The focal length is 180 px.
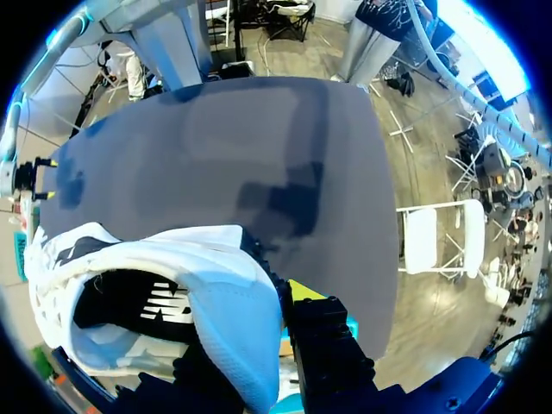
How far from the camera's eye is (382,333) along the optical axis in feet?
1.381

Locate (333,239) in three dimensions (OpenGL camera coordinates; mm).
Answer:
(144, -69, -429)

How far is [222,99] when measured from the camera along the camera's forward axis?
0.435 meters

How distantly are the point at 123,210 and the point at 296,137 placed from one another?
523mm

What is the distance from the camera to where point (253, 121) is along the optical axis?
1.431ft

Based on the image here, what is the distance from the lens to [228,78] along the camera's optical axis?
34.34 inches

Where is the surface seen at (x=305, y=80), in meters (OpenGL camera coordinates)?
(0.098, 0.411, -0.461)

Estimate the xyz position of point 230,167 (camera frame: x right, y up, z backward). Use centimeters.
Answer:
(-10.6, 10.5, -42.2)

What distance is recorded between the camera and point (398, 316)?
1.228 m

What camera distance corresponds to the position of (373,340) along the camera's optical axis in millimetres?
417

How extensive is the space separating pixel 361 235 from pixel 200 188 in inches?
16.70

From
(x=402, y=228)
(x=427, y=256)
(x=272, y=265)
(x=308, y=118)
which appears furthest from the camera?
(x=402, y=228)

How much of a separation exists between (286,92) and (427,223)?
43.01 inches

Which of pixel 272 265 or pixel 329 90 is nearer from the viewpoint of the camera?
pixel 272 265

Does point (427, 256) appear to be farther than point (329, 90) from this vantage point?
Yes

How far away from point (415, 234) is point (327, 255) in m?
0.808

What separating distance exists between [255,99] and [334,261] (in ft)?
1.586

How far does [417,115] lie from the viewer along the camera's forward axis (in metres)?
1.438

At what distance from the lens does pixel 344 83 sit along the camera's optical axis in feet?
1.555

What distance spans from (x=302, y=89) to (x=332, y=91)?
0.100m

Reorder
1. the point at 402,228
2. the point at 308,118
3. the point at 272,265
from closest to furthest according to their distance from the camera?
the point at 272,265
the point at 308,118
the point at 402,228

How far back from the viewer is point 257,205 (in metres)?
0.420

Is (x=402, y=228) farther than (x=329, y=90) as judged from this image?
Yes
